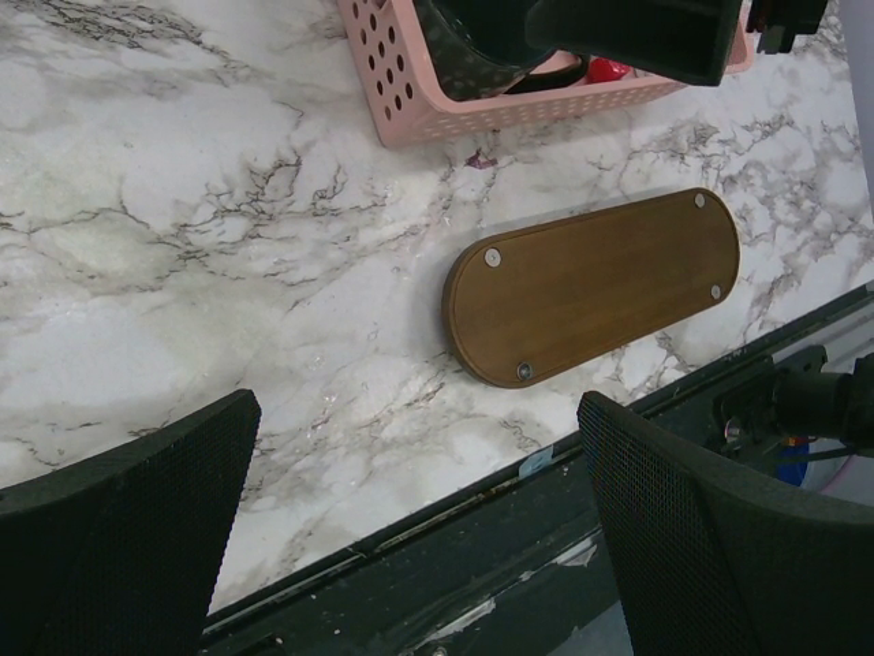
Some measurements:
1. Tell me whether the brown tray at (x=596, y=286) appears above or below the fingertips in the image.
The brown tray at (x=596, y=286) appears above the fingertips in the image.
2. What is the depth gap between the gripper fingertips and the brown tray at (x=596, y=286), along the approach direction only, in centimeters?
19.1 cm in the pointing direction.
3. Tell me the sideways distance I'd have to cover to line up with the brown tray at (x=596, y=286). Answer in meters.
Maybe 0.118 m right.
